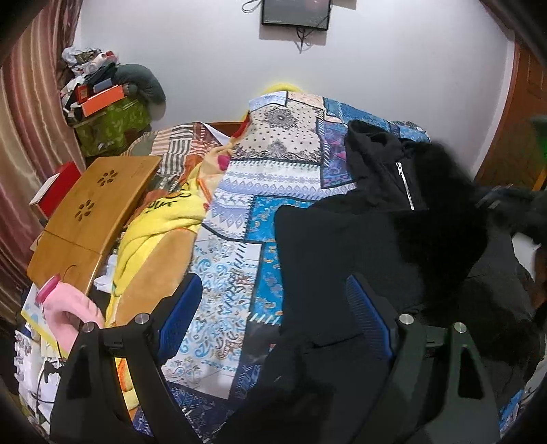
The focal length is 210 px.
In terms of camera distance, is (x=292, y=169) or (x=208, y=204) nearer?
(x=208, y=204)

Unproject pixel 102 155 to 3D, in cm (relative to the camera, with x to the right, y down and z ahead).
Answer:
(-115.1, -43.1, 100.7)

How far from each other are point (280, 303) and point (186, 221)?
0.650ft

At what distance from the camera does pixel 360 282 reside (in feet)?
0.32

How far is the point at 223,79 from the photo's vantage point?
114.2cm

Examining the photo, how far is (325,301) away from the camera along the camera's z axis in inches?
10.00

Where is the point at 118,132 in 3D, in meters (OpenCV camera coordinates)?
(-0.948, -0.537, 0.934)

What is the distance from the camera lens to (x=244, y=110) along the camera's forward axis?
132.4 centimetres

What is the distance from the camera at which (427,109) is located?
1161mm

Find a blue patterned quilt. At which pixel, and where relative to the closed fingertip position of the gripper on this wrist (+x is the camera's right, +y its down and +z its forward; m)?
[232, 273], offset (-0.061, 0.045, 0.171)

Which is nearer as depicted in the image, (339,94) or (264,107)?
(264,107)

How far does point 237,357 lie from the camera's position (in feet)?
0.76

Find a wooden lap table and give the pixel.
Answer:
[91, 209]

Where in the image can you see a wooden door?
(512, 143)

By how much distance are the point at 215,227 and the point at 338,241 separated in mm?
208

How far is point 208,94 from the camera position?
121.4cm

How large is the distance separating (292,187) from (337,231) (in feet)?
0.55

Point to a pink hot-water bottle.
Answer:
[65, 310]

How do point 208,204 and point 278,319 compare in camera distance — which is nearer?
point 278,319

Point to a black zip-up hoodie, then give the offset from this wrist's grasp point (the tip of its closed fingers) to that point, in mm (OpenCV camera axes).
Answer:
[345, 246], offset (110, 6, 182)

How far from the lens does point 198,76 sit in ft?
3.63

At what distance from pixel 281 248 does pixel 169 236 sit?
17.5cm
